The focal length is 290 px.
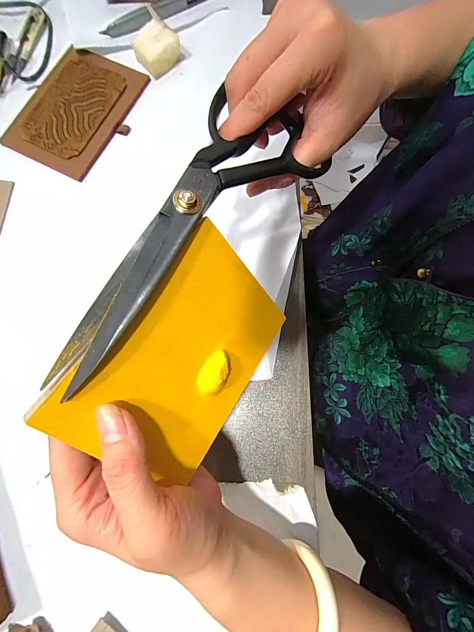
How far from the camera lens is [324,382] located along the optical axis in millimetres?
379

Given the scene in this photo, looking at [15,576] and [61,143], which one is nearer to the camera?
[15,576]

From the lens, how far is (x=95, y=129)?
13.00 inches

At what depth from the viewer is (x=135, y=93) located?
1.125 feet

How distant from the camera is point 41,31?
14.17 inches

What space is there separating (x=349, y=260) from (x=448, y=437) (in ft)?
0.65

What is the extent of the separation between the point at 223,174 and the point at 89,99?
283 millimetres

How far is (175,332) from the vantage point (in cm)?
16.6

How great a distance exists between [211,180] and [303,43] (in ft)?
0.27

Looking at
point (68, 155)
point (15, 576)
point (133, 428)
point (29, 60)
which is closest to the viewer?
point (133, 428)

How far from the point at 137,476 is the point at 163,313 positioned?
8.1cm

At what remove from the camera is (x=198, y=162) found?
170 millimetres

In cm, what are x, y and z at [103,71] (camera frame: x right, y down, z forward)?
(-15.9, -29.2, 34.2)

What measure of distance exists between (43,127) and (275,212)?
0.943 feet

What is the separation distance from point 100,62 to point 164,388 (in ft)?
1.35

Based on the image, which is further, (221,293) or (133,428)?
(221,293)

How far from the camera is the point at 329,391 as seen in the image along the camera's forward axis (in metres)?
0.37

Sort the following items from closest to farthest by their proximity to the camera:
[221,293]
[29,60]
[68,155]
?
[221,293] < [68,155] < [29,60]

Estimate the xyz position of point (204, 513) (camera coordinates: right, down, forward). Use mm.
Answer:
(-18, 108, 157)

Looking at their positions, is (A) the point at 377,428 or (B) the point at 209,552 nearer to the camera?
(B) the point at 209,552

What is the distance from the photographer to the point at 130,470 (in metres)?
0.13

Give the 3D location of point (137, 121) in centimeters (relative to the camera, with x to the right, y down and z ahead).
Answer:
(-11.6, -22.8, 33.5)

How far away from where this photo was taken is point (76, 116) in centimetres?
33.1
